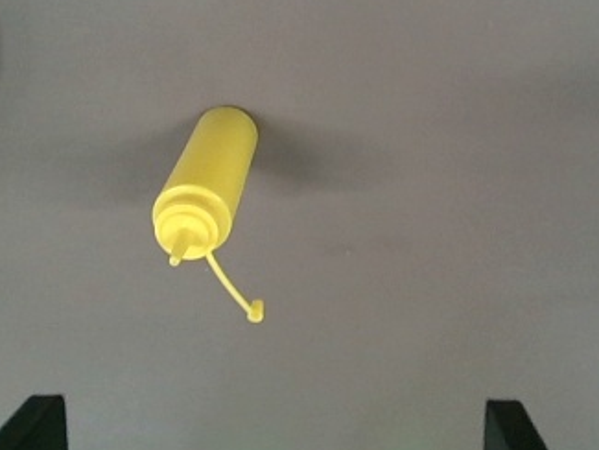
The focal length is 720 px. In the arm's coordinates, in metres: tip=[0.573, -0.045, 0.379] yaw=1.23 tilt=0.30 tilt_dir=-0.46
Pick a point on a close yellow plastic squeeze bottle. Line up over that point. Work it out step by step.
Close yellow plastic squeeze bottle: pixel (196, 207)
Spot straight below the gripper: (327, 26)
Error right in the picture ≈ -0.071 m
Error up in the picture ≈ -0.067 m
Picture right, in the arm's axes = (cos(yaw), sin(yaw)) = (cos(1.23), sin(1.23)) = (0.334, 0.942)
Picture up, in the arm's axes = (-sin(yaw), cos(yaw)) = (-0.942, 0.334)
Move = error right × picture right + error up × picture up = -0.071 × (0.334, 0.942) + (-0.067) × (-0.942, 0.334) = (0.039, -0.089) m
Target = tip + move = (0.573, -0.045) + (0.039, -0.089) = (0.612, -0.134) m
Length of the move = √(0.039² + (-0.089)²) = 0.097 m
Lined up before moving (within 0.02 m)? 0.097 ≥ 0.02, so no
